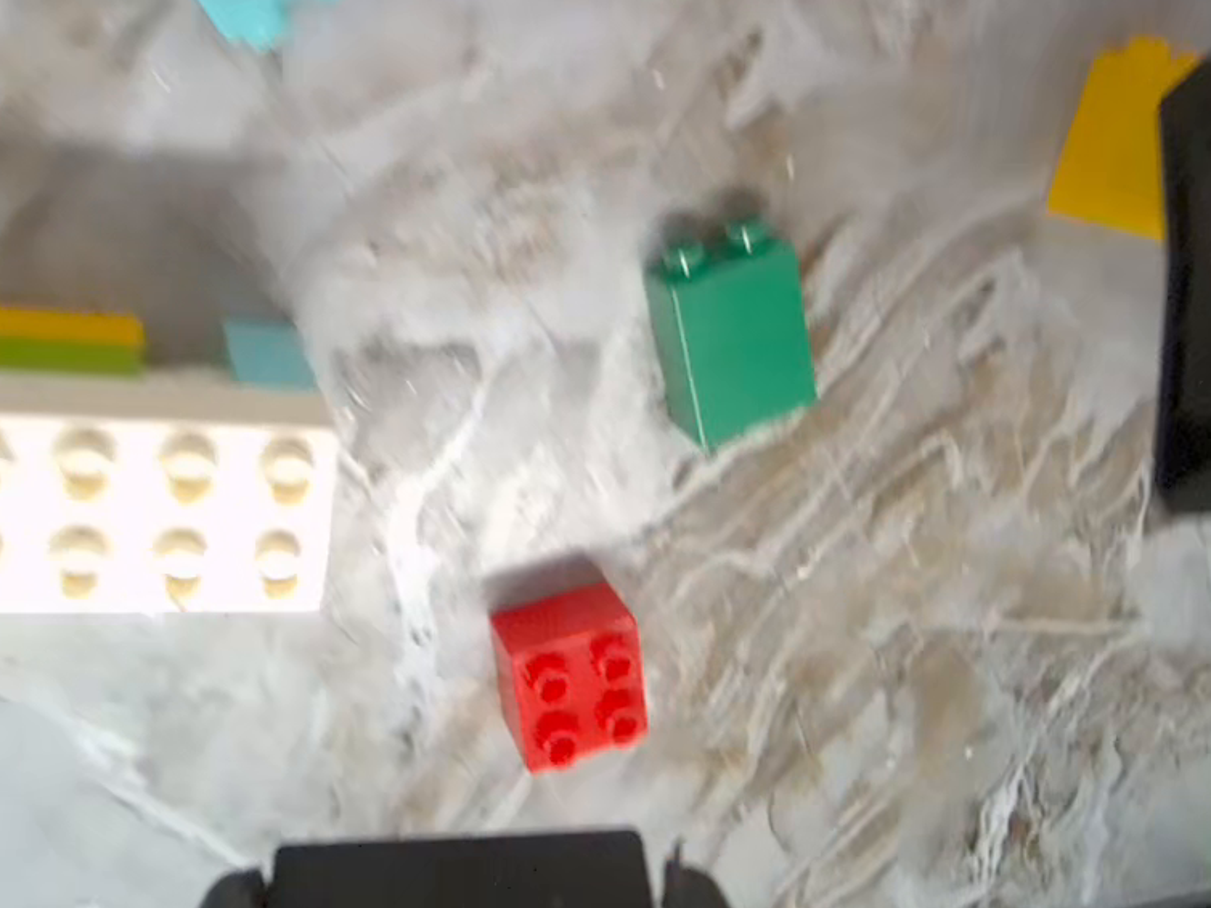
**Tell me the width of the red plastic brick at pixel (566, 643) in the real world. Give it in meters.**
0.035 meters

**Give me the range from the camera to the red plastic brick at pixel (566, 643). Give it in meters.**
0.257 meters

